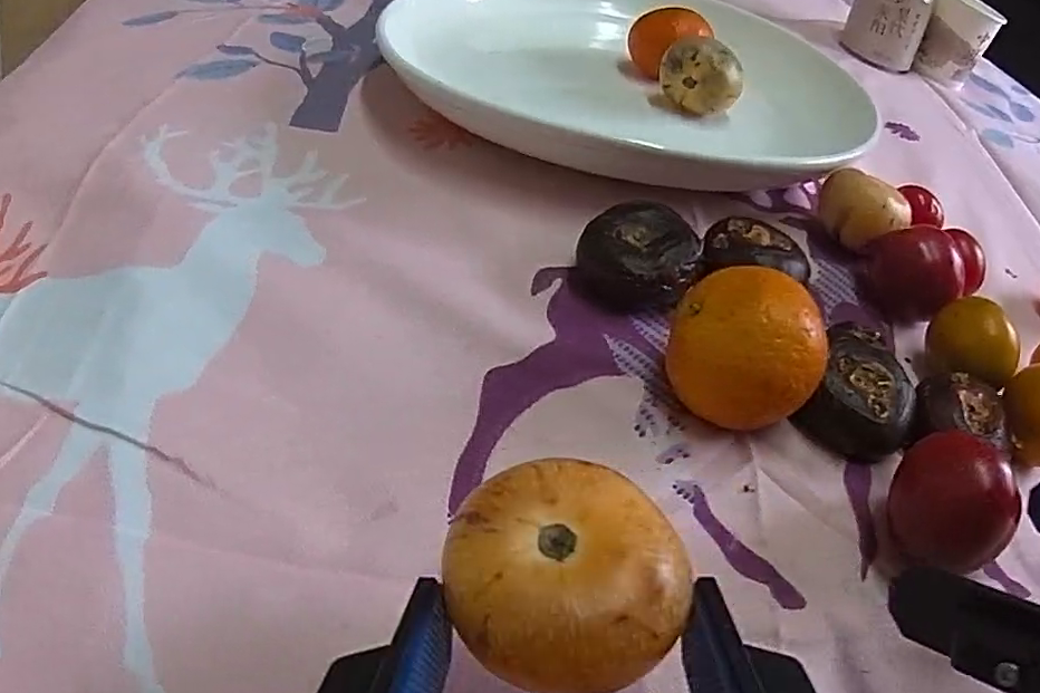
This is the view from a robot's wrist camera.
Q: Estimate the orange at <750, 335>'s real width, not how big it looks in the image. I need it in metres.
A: 0.044m or so.
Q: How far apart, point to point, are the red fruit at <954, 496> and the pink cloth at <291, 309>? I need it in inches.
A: roughly 7.8in
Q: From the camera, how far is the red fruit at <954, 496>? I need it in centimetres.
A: Approximately 15.9cm.
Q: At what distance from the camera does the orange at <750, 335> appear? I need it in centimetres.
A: About 17.1cm from the camera.
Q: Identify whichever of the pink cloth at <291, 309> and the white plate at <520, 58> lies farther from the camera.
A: The white plate lies farther out.
